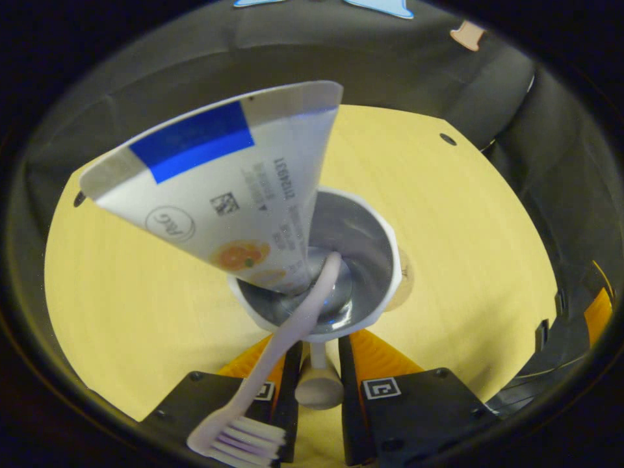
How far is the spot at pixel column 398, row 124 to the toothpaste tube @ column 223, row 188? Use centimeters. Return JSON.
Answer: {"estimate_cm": 54.0}
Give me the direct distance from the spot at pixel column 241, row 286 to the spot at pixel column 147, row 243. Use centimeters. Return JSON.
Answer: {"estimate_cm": 22.3}
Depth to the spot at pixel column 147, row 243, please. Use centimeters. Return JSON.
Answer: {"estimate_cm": 21.5}
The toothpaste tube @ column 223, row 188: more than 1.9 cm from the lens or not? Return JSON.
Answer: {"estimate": true}
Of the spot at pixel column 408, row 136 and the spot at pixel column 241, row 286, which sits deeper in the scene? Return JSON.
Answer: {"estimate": "spot at pixel column 408, row 136"}
